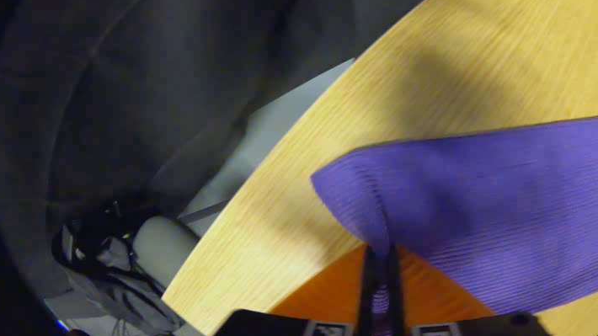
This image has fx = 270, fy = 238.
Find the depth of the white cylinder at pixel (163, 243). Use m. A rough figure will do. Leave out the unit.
0.46

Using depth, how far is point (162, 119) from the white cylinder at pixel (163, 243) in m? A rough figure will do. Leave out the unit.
0.30

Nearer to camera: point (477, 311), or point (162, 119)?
point (477, 311)

